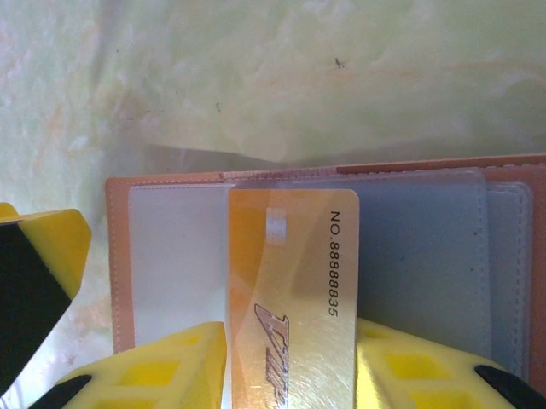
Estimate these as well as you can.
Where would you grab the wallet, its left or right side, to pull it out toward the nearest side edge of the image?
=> Right
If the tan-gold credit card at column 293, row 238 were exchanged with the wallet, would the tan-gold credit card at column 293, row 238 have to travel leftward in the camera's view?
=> No
